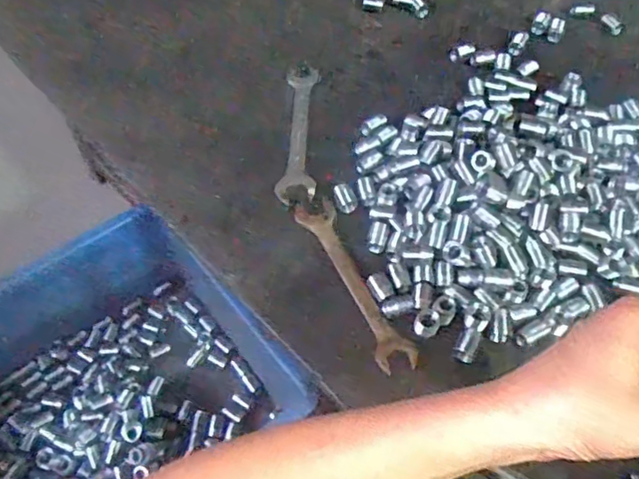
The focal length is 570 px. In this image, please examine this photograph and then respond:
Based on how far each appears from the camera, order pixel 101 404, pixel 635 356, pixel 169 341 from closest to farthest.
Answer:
pixel 635 356 → pixel 101 404 → pixel 169 341

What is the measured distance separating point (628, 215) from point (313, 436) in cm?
38.8

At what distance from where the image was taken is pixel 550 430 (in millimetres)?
264

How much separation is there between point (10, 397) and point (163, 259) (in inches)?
9.14

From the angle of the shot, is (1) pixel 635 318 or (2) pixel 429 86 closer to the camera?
(1) pixel 635 318

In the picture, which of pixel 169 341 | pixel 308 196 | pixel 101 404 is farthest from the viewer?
pixel 169 341

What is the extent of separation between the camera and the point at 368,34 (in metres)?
0.68

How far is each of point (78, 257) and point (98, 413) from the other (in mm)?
173

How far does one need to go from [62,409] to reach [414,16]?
617mm

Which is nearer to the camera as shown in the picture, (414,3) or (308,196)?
(308,196)

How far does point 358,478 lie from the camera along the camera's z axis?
11.47 inches

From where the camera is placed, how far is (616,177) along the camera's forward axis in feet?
1.77

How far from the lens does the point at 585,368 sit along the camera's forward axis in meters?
0.27

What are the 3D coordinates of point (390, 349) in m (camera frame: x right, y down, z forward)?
(0.057, 0.088, 0.453)

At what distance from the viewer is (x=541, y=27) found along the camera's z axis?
0.68m

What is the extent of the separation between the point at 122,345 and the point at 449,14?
22.46 inches

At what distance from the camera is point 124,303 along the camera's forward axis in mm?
704

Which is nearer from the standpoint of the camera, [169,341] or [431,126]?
[431,126]

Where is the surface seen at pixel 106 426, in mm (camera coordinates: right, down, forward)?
(-225, 197, 600)

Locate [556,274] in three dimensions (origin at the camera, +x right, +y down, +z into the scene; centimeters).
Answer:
(19.9, 2.9, 48.2)

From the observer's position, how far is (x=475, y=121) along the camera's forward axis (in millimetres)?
558

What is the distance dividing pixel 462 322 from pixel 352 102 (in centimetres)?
28.0

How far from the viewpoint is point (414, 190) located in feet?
1.69
